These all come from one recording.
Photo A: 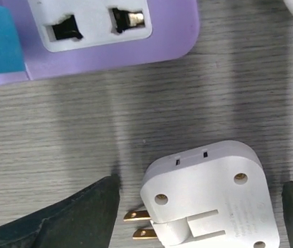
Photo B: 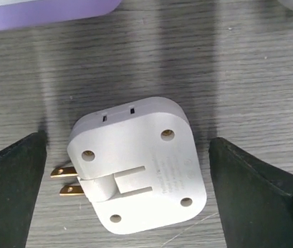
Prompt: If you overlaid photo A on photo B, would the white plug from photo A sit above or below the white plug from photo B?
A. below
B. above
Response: A

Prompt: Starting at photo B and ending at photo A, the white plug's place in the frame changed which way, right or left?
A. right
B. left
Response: A

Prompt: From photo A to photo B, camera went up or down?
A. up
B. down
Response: B

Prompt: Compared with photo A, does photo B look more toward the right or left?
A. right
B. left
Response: A

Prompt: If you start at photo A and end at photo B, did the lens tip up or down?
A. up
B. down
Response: B

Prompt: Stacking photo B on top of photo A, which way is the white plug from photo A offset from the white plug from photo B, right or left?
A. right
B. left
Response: A

